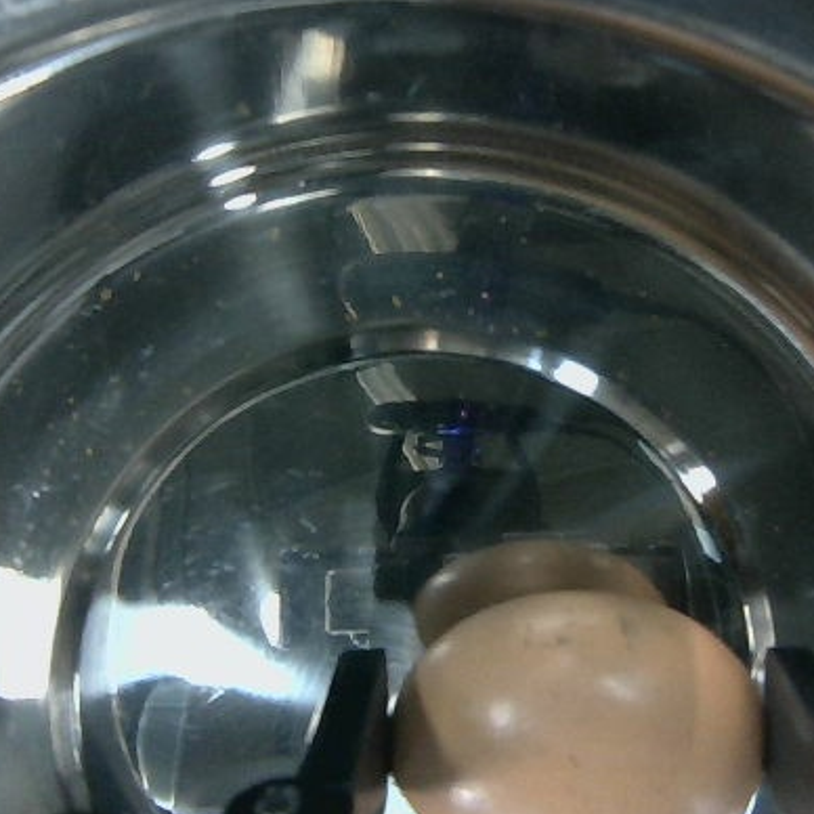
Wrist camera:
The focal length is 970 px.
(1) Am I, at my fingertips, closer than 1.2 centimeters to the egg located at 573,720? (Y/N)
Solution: N
